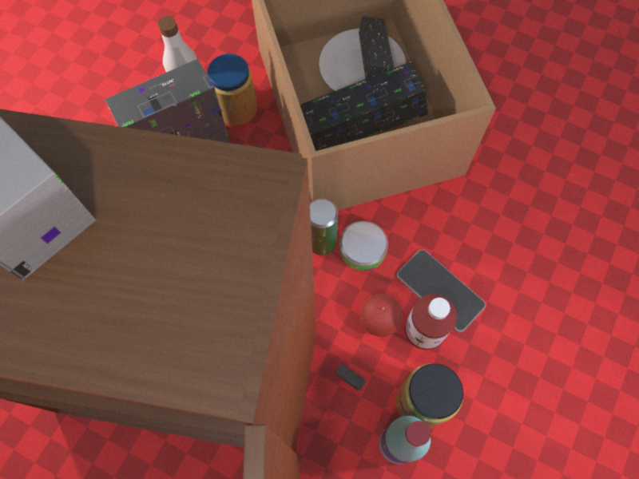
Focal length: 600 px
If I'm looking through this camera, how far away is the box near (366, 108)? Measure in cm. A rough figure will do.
106 cm
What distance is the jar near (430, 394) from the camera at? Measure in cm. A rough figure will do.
85 cm
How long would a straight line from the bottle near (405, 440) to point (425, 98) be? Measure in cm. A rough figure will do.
59 cm
